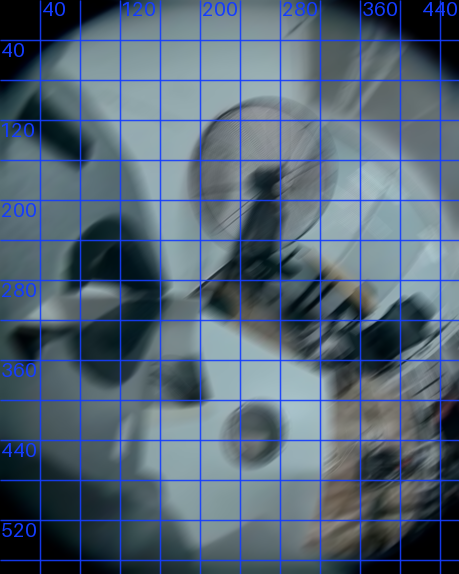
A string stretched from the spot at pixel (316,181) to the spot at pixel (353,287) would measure 1.058 m.
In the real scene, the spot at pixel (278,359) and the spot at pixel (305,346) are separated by 1.311 m, point to point.
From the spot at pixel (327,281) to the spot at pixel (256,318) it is 1.222 m.
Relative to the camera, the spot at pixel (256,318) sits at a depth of 1.327 m.
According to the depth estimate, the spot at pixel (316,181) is 0.573 m from the camera.
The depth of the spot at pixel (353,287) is 1.065 m.
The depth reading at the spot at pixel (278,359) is 0.176 m.
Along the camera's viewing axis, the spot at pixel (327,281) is 1.662 m out.
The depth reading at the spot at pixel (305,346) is 1.199 m.
